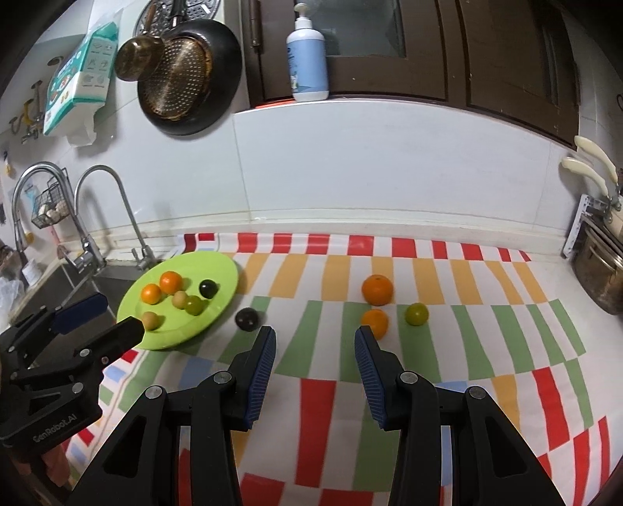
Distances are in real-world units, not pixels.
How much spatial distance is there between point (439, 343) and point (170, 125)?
529 millimetres

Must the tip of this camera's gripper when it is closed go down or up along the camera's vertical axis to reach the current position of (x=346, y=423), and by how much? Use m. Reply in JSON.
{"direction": "down", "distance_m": 0.106}

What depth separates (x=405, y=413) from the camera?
0.206 feet

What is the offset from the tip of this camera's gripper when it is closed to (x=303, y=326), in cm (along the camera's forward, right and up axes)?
(15.7, -1.6, -3.5)

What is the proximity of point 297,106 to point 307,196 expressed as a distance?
158mm

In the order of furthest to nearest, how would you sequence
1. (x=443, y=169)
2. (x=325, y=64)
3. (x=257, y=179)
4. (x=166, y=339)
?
1. (x=257, y=179)
2. (x=443, y=169)
3. (x=325, y=64)
4. (x=166, y=339)

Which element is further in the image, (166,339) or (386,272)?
(386,272)

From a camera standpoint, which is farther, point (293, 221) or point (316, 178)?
point (293, 221)

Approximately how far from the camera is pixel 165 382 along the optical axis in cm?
22.0

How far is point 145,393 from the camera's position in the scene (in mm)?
60

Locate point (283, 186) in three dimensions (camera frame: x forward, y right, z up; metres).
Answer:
(0.399, -0.056, 0.142)

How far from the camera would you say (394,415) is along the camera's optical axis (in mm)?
63

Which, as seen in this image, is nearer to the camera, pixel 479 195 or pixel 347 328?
pixel 347 328

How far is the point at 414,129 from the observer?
1.001 feet

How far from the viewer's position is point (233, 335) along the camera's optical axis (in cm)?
28.0

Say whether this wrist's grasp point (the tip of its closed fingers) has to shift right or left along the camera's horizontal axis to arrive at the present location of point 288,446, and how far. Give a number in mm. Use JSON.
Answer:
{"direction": "left", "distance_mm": 25}

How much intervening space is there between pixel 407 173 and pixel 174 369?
0.440 meters

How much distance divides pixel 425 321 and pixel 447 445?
0.489 ft

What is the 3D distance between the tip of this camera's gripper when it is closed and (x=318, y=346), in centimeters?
14.2

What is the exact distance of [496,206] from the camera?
348mm

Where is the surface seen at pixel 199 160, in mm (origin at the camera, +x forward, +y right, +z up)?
(381, -219, 202)

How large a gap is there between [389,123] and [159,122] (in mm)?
397

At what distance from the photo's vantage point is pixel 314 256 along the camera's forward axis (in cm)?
40.6

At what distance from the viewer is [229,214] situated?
44.5cm

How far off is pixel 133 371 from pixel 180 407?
0.884 ft

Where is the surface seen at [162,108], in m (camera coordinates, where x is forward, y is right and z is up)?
(0.281, -0.261, 0.273)

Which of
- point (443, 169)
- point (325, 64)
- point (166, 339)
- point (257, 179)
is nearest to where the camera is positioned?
point (166, 339)
